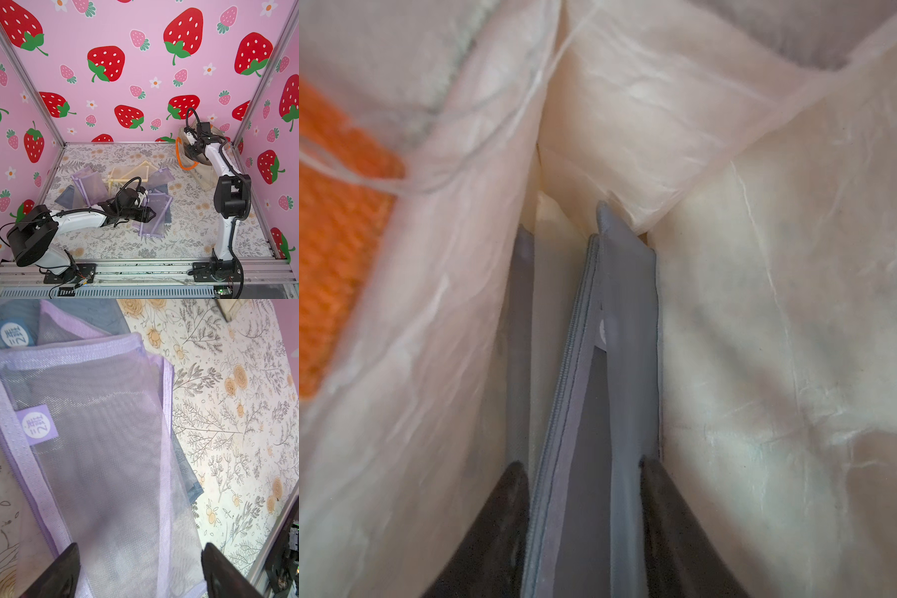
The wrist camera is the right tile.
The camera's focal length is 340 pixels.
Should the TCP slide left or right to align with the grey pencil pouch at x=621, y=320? With respect to the fingers, the grey pencil pouch at x=621, y=320 is located on the right.
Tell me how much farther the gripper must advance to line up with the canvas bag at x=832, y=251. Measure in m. Moving straight along its axis, the tool tip reaches the level of the canvas bag at x=832, y=251 after 0.080 m.
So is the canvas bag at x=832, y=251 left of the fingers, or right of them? Measured against the claw, the canvas bag at x=832, y=251 lies right.
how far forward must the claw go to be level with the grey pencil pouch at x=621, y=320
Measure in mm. In the gripper's forward direction, the gap from the tips to the grey pencil pouch at x=621, y=320 measures 107 mm.
